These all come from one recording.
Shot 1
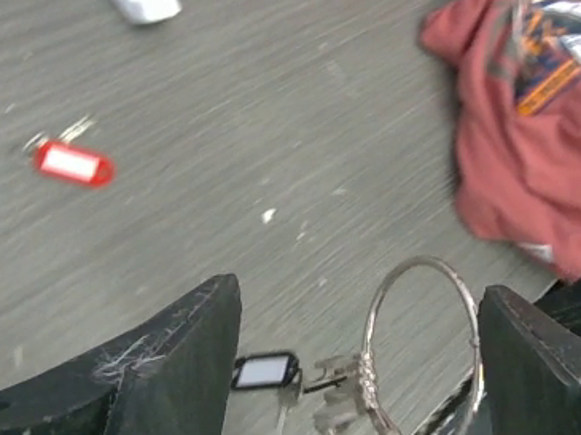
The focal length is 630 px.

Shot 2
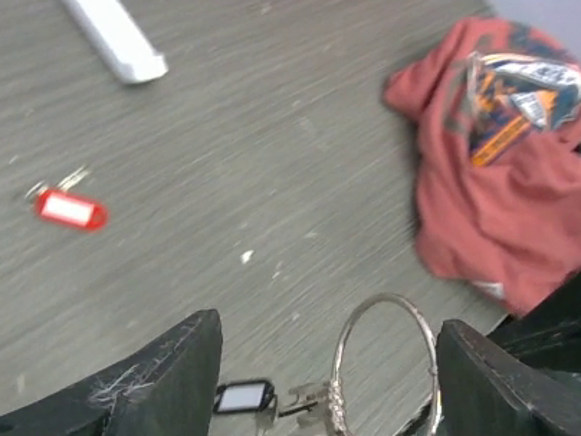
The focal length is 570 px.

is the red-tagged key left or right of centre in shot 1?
left
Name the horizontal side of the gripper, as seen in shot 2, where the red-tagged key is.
left
